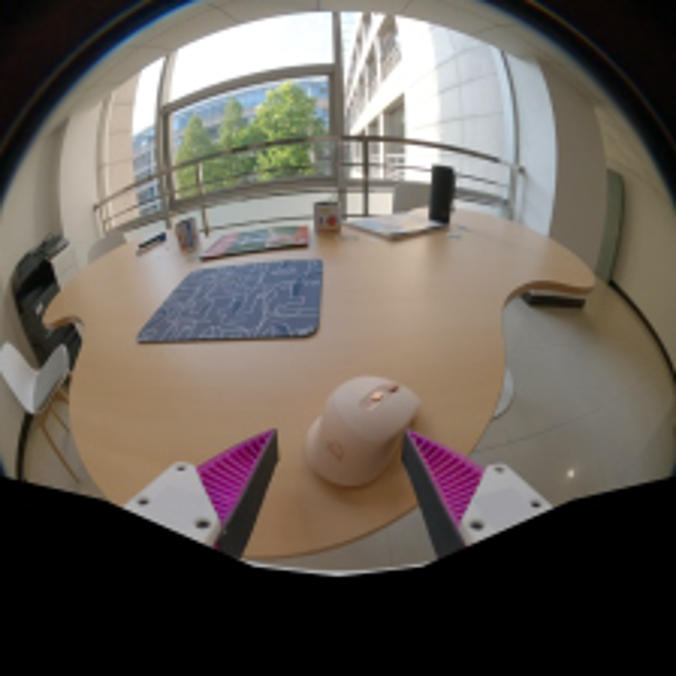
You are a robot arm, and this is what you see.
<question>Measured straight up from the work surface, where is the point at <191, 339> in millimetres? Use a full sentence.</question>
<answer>Relative to the work surface, the height of the point at <191, 339> is 0 mm.</answer>
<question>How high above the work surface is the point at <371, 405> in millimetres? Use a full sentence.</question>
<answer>Relative to the work surface, the height of the point at <371, 405> is 44 mm.</answer>
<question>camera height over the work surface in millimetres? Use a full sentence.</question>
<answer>The lens's height over the work surface is 204 mm.</answer>
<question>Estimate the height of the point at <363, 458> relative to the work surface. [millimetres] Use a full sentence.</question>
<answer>The point at <363, 458> is 29 mm above the work surface.</answer>
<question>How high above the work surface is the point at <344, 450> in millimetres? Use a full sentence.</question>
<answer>Relative to the work surface, the height of the point at <344, 450> is 32 mm.</answer>
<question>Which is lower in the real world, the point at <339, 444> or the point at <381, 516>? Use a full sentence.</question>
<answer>The one that's lower is the point at <381, 516>.</answer>
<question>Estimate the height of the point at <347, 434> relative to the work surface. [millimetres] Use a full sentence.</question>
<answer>The point at <347, 434> is 39 mm above the work surface.</answer>
